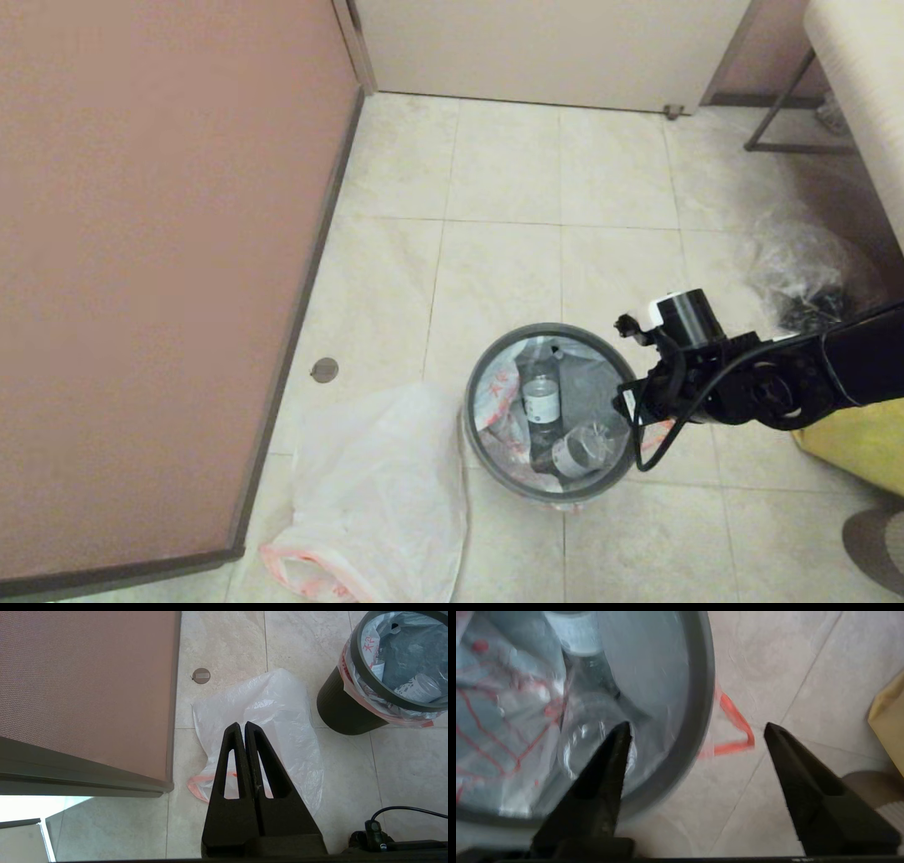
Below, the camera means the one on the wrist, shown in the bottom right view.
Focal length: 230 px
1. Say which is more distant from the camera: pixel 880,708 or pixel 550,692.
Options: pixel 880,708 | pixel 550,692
pixel 880,708
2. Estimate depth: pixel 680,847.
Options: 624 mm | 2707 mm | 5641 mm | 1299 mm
624 mm
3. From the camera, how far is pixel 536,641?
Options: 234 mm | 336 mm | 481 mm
234 mm
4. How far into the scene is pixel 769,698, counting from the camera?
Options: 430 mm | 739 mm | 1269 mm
430 mm
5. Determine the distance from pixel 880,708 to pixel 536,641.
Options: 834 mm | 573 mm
573 mm
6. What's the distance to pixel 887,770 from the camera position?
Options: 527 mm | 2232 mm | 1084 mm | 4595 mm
527 mm
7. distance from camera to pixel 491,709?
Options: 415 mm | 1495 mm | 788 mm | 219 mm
219 mm
